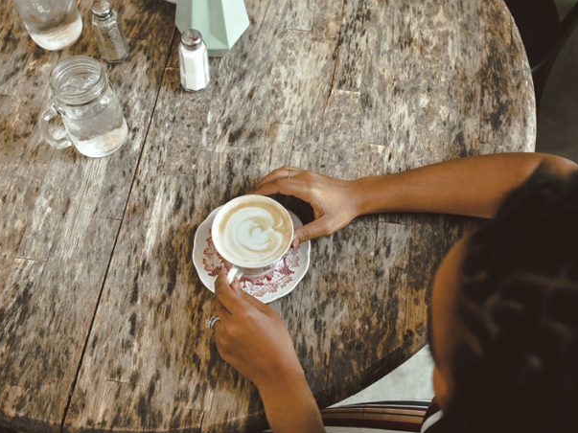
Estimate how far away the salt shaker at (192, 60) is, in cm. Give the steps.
Edges: (191, 29), (196, 92)
Physical span ≈ 12.9 cm
Span in the image = √((196 − 191)² + (92 − 29)²) = 63 px
Focal length ≈ 490 px
Depth = focal length × physical span ÷ span in the image = 490 × 12.9 ÷ 63 = 100.3 cm
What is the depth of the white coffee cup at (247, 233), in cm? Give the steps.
Edges: (215, 249), (291, 217)
Physical span ≈ 14.9 cm
Span in the image = √((291 − 215)² + (249 − 217)²) = 82 px
Depth = focal length × physical span ÷ span in the image = 490 × 14.9 ÷ 82 = 89.0 cm
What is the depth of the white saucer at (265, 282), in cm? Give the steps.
Edges: (191, 255), (311, 255)
Physical span ≈ 21.7 cm
Span in the image = 311 − 191 = 120 px
Depth = focal length × physical span ÷ span in the image = 490 × 21.7 ÷ 120 = 88.6 cm
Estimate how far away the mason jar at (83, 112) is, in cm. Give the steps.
Edges: (87, 56), (87, 157)
Physical span ≈ 19.9 cm
Span in the image = 157 − 56 = 101 px
Depth = focal length × physical span ÷ span in the image = 490 × 19.9 ÷ 101 = 96.5 cm
